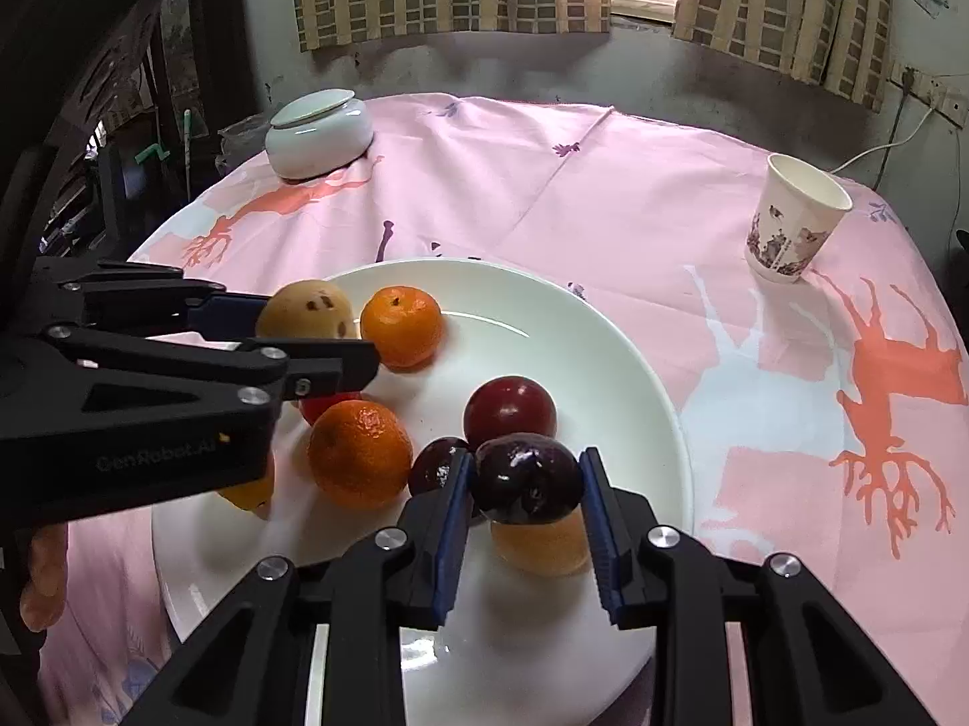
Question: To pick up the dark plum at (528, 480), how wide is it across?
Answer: ~1.1 inches.

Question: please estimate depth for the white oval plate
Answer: ~4.9 inches.

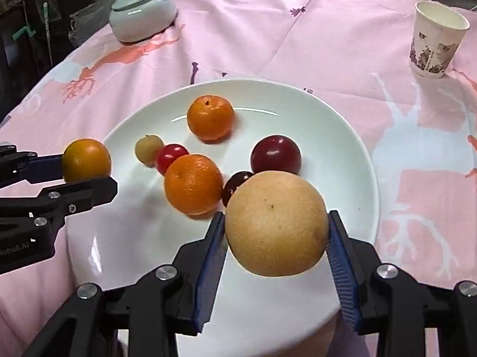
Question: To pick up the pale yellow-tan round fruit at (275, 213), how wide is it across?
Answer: ~1.6 inches.

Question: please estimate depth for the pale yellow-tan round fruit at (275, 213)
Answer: ~4.0 inches.

